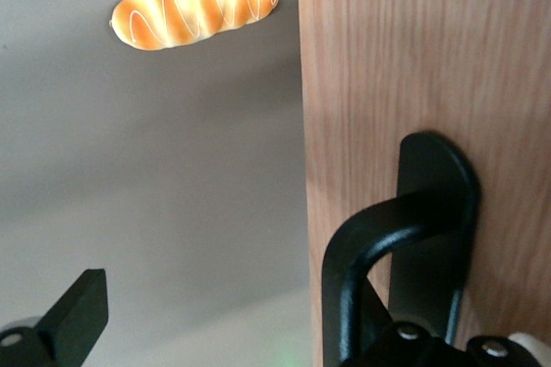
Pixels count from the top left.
- fingertip distance (the roll near (196, 1)): 0.193m
- the handle near (430, 215) left-right relation to gripper: right
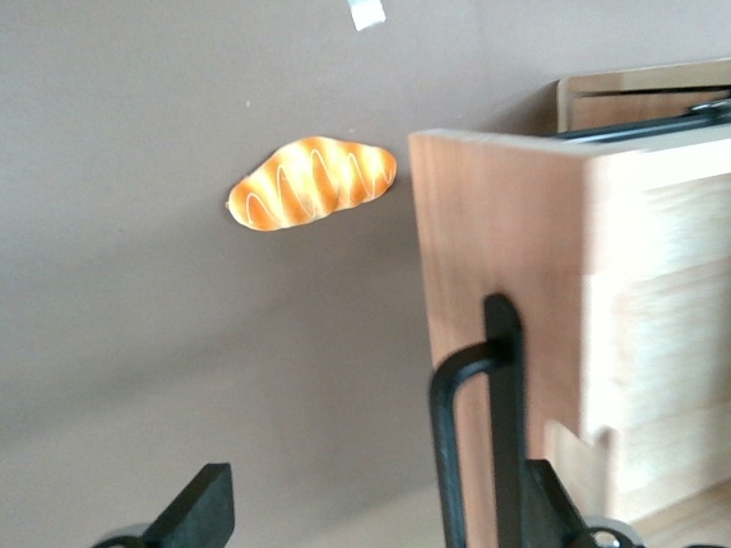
- fingertip distance (the handle near (449, 447)): 0.050m
